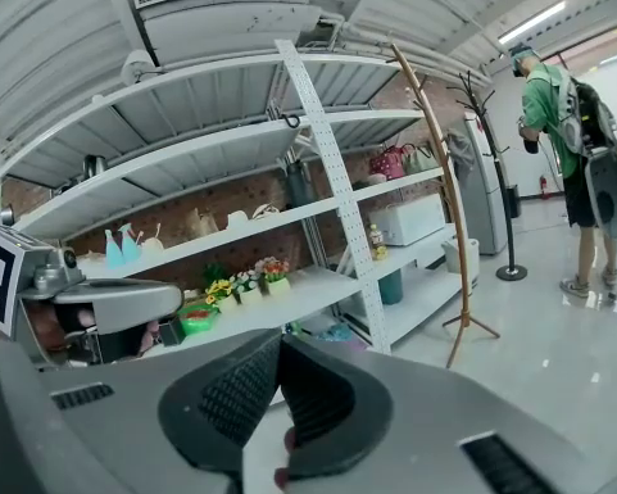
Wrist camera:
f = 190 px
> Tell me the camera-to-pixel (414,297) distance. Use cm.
Roughly 135.7 centimeters
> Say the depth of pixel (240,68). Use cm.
Roughly 74.0 centimeters
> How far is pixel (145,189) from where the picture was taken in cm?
Roughly 85.9 centimeters
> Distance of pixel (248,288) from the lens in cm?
Roughly 101.0 centimeters
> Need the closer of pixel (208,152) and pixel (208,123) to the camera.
Pixel (208,152)
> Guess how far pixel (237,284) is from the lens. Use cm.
Roughly 100.1 centimeters
